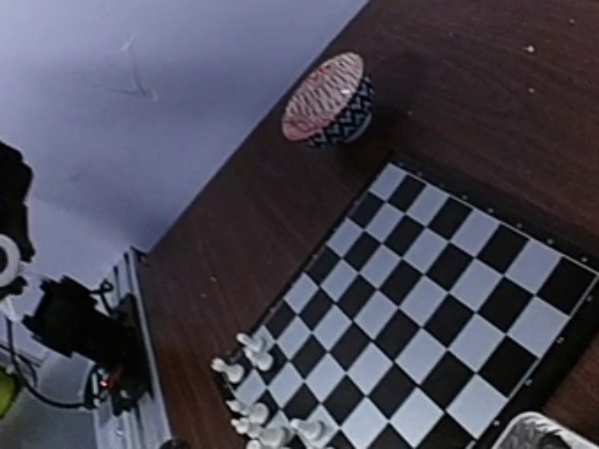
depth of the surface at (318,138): 60.7 cm.
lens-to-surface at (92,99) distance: 81.1 cm.
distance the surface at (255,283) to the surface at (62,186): 39.4 cm.
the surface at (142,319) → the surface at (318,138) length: 36.5 cm.
